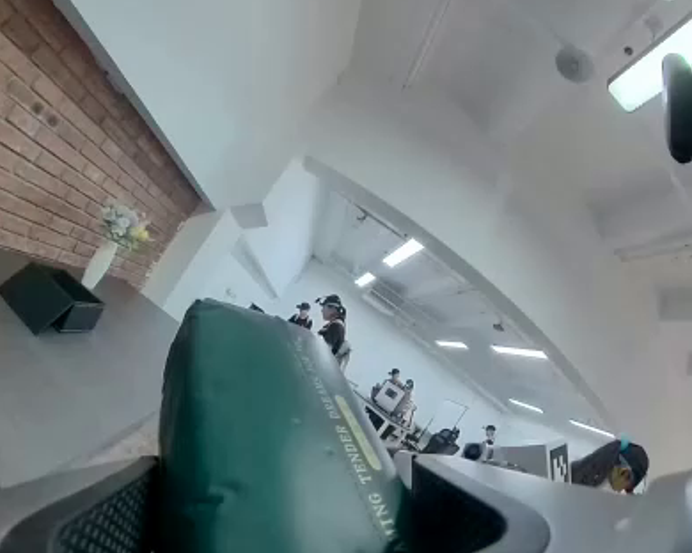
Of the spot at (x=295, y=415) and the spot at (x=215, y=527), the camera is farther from the spot at (x=295, y=415).
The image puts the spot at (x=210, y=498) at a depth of 5.0cm.
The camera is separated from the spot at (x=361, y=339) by 504.1cm.
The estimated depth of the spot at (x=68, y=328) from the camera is 41.3cm.
